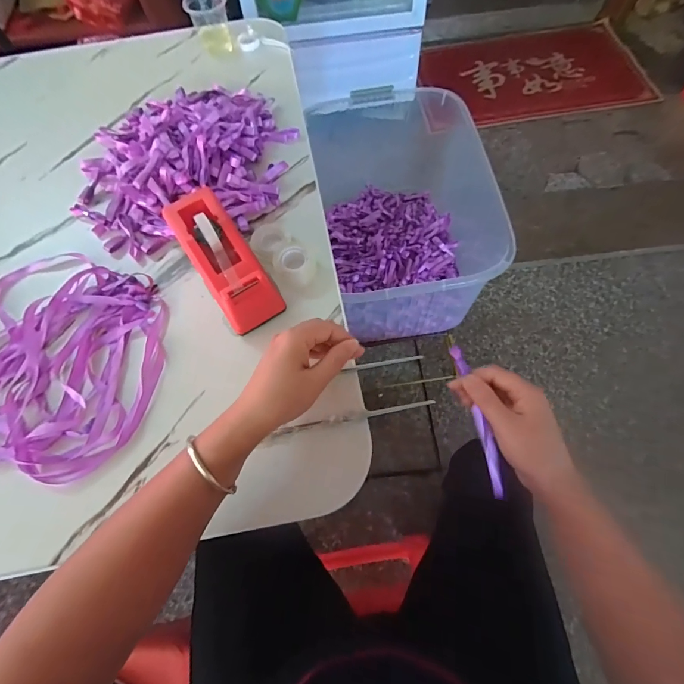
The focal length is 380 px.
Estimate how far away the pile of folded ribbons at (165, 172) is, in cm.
49.4
